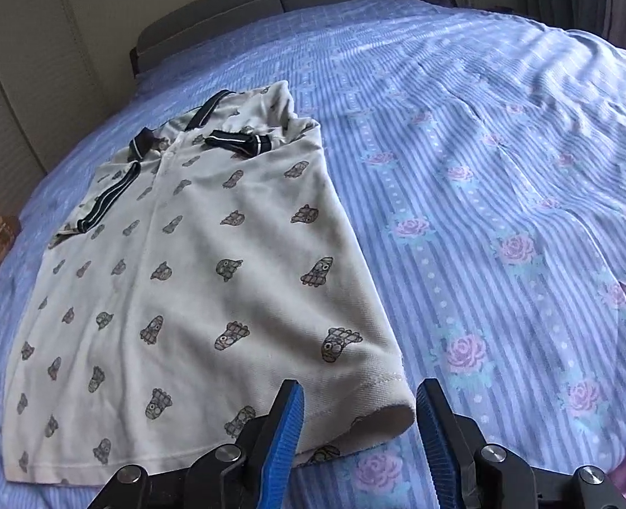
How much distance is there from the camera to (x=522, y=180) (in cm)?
21.6

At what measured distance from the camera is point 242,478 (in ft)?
0.222

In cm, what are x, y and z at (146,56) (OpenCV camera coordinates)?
(-102.6, -119.8, 164.2)

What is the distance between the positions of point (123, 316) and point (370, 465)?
205 millimetres

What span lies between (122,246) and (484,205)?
0.315 meters

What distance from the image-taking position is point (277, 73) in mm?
525

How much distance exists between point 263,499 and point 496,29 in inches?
35.02

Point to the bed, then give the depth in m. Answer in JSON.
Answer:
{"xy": [551, 191], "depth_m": 0.206}

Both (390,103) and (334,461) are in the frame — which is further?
(390,103)

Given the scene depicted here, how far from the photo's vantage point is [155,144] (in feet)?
1.413

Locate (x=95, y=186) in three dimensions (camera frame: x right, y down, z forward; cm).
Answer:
(-32.9, -11.0, 43.7)

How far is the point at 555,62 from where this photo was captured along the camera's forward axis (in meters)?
0.355

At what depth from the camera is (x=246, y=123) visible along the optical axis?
38.6cm

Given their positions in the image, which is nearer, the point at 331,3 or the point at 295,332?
the point at 295,332

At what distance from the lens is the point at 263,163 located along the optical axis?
30.3cm

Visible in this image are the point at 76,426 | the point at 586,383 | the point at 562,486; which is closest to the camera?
the point at 562,486

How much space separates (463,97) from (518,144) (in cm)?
10.0

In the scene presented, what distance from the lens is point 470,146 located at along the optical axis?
25.3cm
